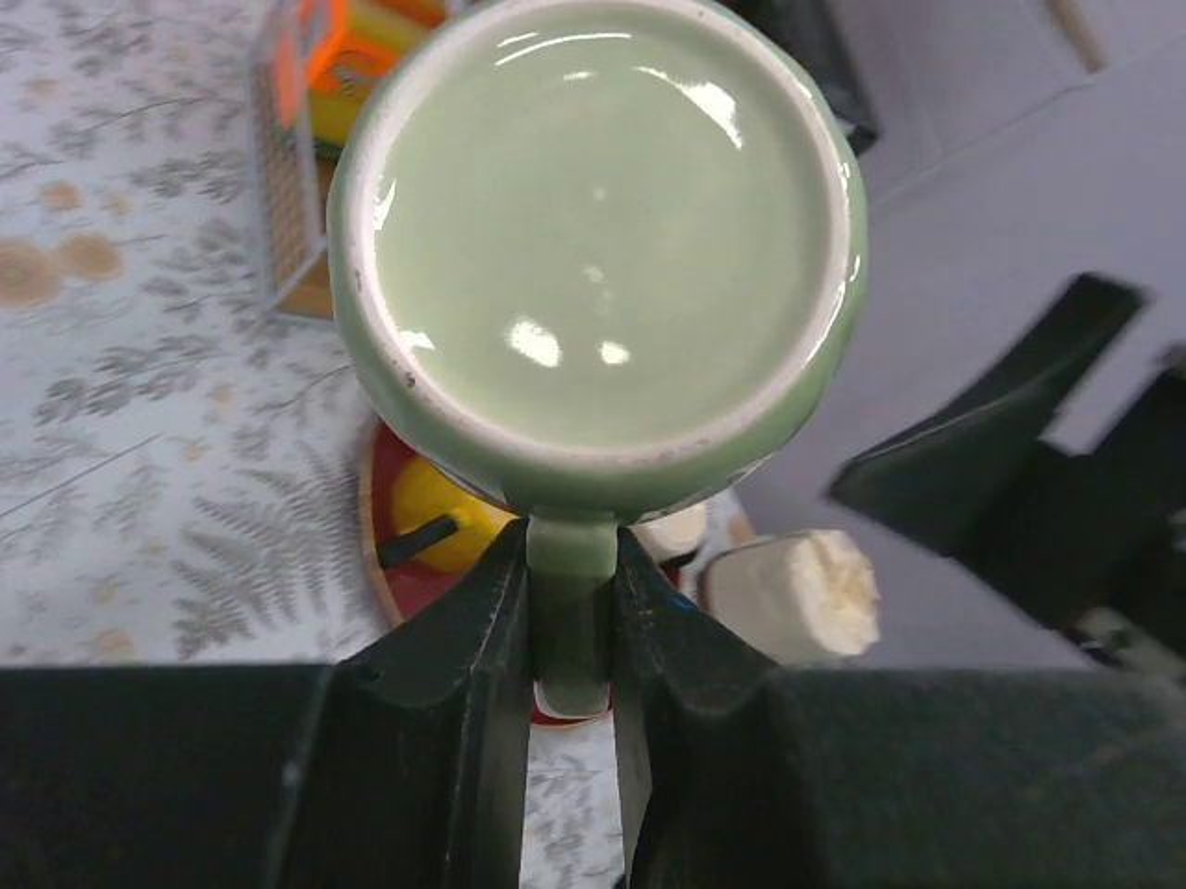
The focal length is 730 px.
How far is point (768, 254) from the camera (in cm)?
10.0
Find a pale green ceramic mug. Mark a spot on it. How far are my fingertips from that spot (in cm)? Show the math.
Where the fingertips would meet: at (571, 539), depth ≈ 14.9 cm
Pale green ceramic mug: at (599, 267), depth ≈ 10.2 cm
Ahead = object depth - fingertip depth = 10.2 - 14.9 = -4.7 cm
Right of the fingertips ≈ 0.4 cm
Down from the fingertips ≈ -4.4 cm
Total distance = √(ahead² + right² + down²) = √((-4.7)² + 0.4² + (-4.4)²) = 6.5 cm
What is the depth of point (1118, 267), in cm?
54.7
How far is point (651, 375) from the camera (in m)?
0.100
